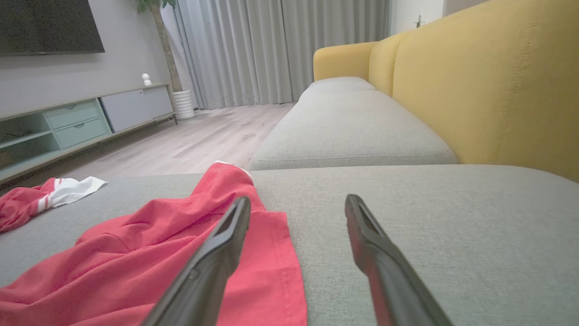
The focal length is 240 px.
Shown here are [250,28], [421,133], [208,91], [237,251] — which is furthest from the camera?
[208,91]

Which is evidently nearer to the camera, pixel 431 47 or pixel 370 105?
pixel 431 47

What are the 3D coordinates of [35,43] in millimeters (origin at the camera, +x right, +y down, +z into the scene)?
(-1971, -930, 1841)

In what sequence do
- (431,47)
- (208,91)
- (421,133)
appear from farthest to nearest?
1. (208,91)
2. (431,47)
3. (421,133)

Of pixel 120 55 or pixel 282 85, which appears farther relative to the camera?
pixel 282 85

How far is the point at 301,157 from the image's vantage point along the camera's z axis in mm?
640

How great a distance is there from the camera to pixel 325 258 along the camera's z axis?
0.761 ft

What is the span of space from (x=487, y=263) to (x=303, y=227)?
0.605ft

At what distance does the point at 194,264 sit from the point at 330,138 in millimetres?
642

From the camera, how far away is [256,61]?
369.3cm

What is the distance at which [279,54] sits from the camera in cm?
360.3

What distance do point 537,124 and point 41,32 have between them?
301.0 centimetres

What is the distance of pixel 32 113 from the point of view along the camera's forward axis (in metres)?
1.632

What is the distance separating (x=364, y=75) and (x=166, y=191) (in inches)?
103.56

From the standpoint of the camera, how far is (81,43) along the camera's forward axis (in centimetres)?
220.2

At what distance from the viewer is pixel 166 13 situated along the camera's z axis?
3.415 metres

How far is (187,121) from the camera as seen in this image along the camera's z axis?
10.598 feet

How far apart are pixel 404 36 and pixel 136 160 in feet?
6.827

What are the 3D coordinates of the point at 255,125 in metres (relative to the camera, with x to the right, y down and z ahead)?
(-0.362, -0.387, 2.557)

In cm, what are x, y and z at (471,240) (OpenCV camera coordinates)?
(19.0, 8.1, 23.5)

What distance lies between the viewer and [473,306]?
0.172m

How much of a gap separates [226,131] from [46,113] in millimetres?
1350

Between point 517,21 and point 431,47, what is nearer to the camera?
point 517,21
